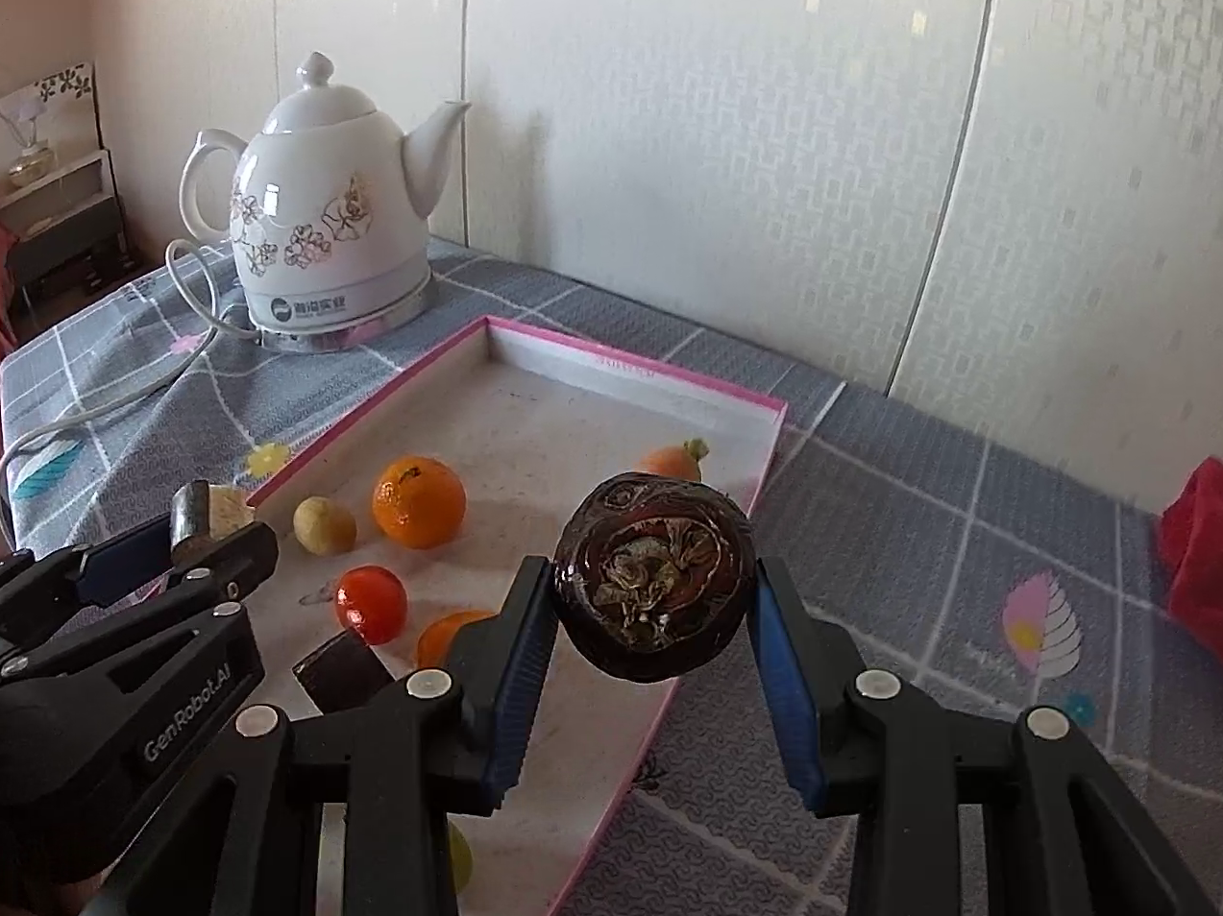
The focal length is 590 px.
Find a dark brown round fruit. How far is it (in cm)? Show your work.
Position in the image: (655, 575)
Opposite edges: (626, 679), (677, 478)
Apparent span = sqrt((677 - 626)^2 + (679 - 478)^2) = 207 px
Real span ≈ 4.1 cm
Depth = focal length * real span / apparent span = 590 * 4.1 / 207 = 11.7 cm
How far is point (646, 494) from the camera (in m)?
0.12
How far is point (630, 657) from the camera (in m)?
0.10
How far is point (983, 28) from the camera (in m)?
0.23
